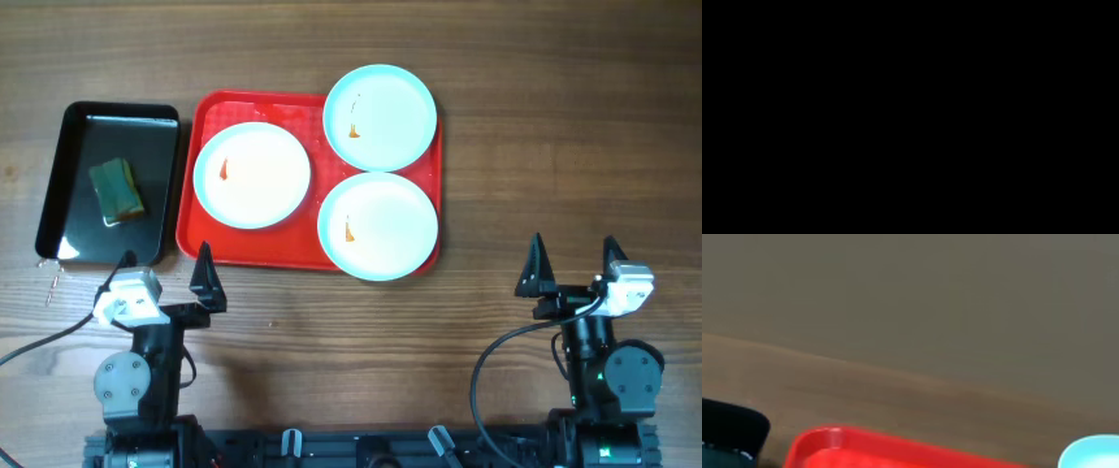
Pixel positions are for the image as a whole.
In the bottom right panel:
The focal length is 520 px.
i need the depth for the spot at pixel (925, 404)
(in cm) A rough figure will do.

56 centimetres

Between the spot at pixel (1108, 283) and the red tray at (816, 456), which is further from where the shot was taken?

the spot at pixel (1108, 283)

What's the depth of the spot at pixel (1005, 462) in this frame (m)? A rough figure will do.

0.49 metres

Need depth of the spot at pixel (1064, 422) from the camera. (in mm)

608 millimetres

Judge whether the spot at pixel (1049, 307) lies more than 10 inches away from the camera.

yep

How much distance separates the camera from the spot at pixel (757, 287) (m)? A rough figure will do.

0.58 metres

